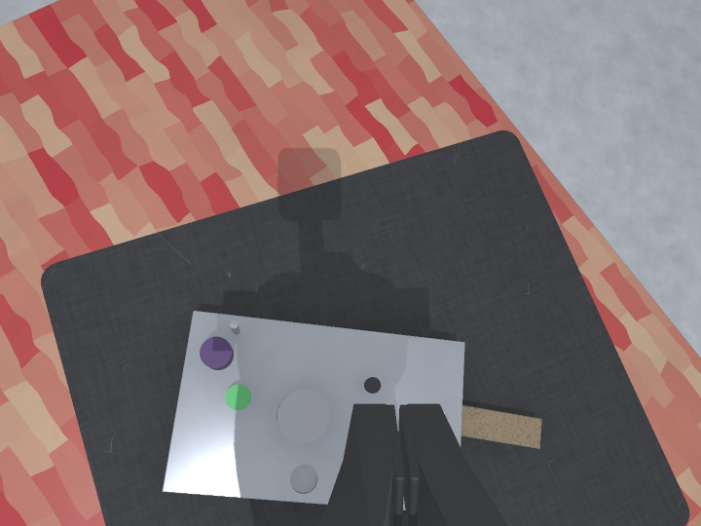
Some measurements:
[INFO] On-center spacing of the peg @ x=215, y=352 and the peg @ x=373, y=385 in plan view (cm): 12
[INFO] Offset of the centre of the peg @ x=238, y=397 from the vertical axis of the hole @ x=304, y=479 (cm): 8
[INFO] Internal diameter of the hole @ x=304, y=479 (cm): 2
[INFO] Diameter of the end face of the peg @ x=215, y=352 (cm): 2
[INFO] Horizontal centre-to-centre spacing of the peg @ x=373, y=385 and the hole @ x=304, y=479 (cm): 8
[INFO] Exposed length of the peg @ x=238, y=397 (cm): 1
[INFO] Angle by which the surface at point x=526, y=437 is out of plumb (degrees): 90
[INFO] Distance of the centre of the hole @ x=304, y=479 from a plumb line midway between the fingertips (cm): 5
